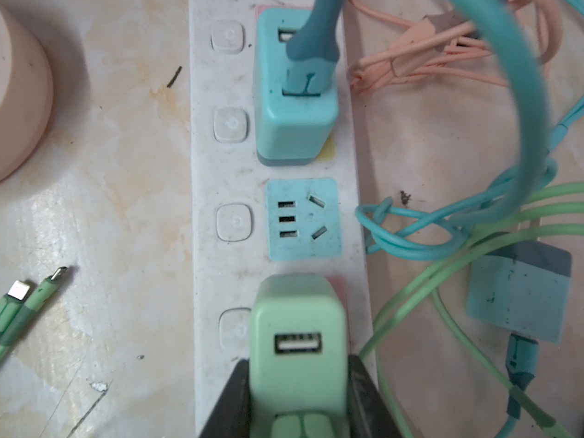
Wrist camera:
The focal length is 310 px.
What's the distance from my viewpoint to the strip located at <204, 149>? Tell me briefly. Close to 0.139 m.
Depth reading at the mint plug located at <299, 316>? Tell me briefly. Estimated at 0.082 m.
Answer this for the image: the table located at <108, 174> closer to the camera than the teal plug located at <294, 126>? No.
